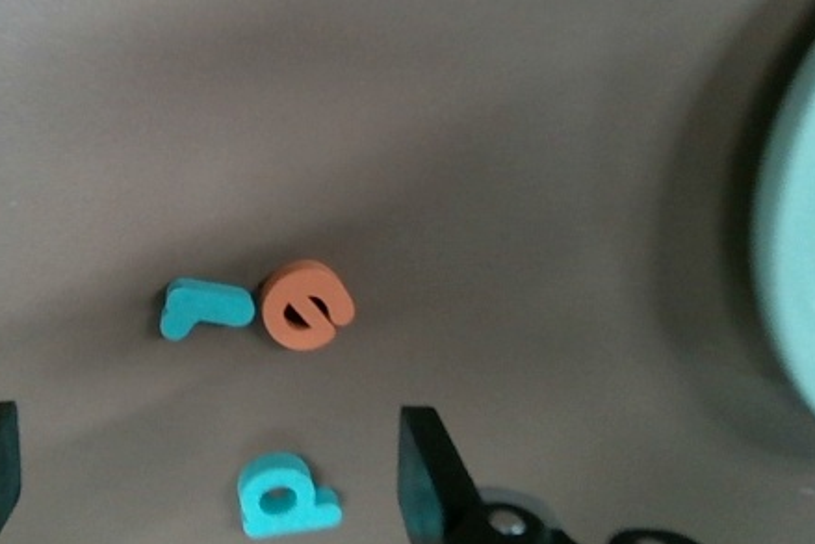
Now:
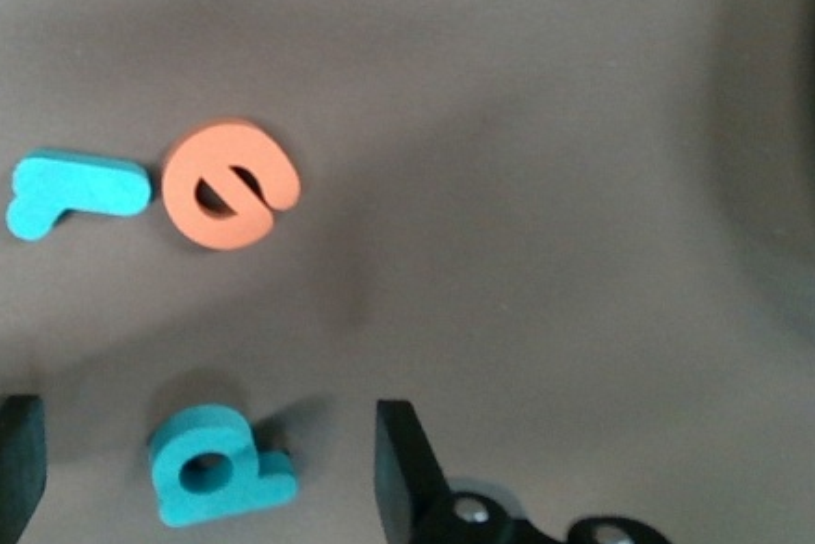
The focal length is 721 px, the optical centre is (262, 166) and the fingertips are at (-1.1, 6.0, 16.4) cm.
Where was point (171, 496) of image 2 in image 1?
[252, 516]
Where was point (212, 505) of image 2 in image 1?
[281, 524]
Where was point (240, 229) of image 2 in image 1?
[312, 337]
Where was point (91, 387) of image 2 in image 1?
[205, 438]
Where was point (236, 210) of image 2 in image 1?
[311, 325]
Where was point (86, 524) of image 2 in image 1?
[192, 534]
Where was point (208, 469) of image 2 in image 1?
[279, 499]
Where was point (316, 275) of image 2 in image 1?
[363, 368]
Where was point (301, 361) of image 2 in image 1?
[349, 425]
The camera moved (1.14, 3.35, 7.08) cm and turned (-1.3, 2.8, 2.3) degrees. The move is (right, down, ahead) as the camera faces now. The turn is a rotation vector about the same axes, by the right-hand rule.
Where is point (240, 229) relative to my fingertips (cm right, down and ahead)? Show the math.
In image 1: (312, 337)
Lens distortion: small
Without the rotation = (312, 337) rotated by (1.3, -2.8, -2.3) degrees = (283, 318)
Shift in y = 318 - 229 = 89 px
Pixels from centre = 318 - 166 = 152 px
Depth = (focal length * move down - pixels from centre * move ahead) / shift = (721 * 3.35 - 152 * 7.08) / 89 = (2415.35 - 1076.16) / 89 = 1339.19 / 89 = 15.0 cm
Right of the camera = (x - centre x) * depth / focal length = (240 - 262) * 15.0 / 721 = -0.5 cm
Down from the camera = (y - centre y) * depth / focal length = (229 - 166) * 15.0 / 721 = 1.3 cm
From the fingertips = (right, down, depth) - fingertips = (-0.5, 1.3, 15.0) - (-1.1, 6.0, 16.4) = (0.6, -4.7, -1.4) cm
Would closing now pinch that exact spot? no
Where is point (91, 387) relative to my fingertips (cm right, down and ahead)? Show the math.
In image 1: (205, 438)
Lens distortion: small
Without the rotation = (205, 438) rotated by (1.3, -2.8, -2.3) degrees = (181, 423)
Shift in x = 181 - 91 = 90 px
Pixels from centre = 181 - 262 = -81 px
Depth = (focal length * move right - pixels from centre * move ahead) / shift = (721 * 1.14 - (-81) * 7.08) / 90 = (821.94 - (-573.48)) / 90 = 1395.42 / 90 = 15.5 cm
Right of the camera = (x - centre x) * depth / focal length = (91 - 262) * 15.5 / 721 = -3.7 cm
Down from the camera = (y - centre y) * depth / focal length = (387 - 166) * 15.5 / 721 = 4.8 cm
From the fingertips = (right, down, depth) - fingertips = (-3.7, 4.8, 15.5) - (-1.1, 6.0, 16.4) = (-2.6, -1.2, -0.9) cm
Would closing now pinch that exact spot? maybe
